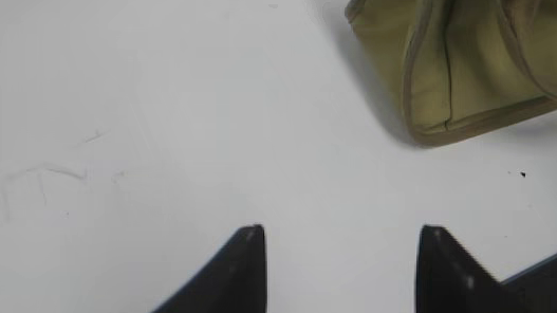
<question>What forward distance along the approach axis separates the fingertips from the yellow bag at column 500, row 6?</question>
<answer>22.0 centimeters</answer>
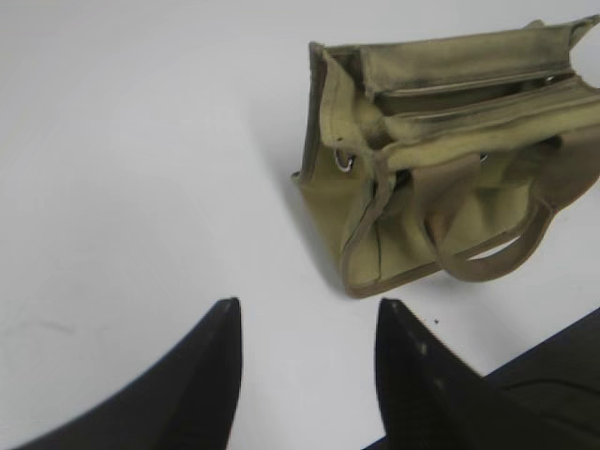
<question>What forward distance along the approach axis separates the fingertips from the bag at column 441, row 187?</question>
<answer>19.5 centimeters</answer>
